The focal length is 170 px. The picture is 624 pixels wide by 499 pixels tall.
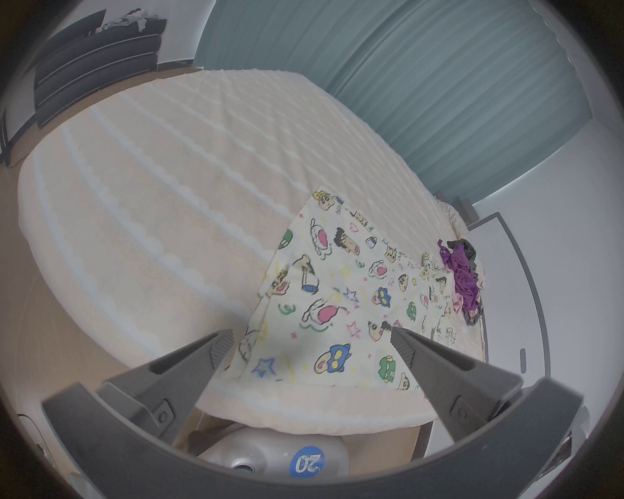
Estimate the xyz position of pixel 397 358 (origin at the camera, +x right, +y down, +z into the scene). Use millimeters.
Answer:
(155, 197, 250)

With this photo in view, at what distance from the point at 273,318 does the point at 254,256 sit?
79 mm

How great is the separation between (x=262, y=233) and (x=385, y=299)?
0.252 metres

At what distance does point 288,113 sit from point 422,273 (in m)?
0.616

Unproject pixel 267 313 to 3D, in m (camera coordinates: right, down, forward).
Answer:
(-0.047, 0.069, 0.170)

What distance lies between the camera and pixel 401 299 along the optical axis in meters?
0.333

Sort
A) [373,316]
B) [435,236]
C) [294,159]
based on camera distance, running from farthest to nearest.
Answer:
[435,236]
[294,159]
[373,316]

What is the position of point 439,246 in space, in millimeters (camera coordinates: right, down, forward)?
(607, -14, 680)

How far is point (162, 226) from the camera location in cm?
15.3

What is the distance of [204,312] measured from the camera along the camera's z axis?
0.481 ft

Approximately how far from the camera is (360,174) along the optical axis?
0.485 m

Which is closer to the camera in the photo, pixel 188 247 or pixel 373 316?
pixel 188 247

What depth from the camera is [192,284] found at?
0.494ft

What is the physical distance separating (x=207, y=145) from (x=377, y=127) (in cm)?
147.2

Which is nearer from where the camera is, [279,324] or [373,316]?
[279,324]

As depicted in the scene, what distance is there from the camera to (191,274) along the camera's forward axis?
0.506 feet

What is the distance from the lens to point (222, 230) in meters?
0.193

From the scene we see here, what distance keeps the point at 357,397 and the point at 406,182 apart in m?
0.931

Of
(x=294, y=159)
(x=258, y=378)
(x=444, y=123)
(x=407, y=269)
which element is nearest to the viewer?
(x=258, y=378)

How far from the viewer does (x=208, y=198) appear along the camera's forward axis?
19.8 cm

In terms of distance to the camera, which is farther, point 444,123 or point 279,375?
point 444,123

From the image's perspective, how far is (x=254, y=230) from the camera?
218 mm

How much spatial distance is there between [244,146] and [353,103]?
1.371 metres
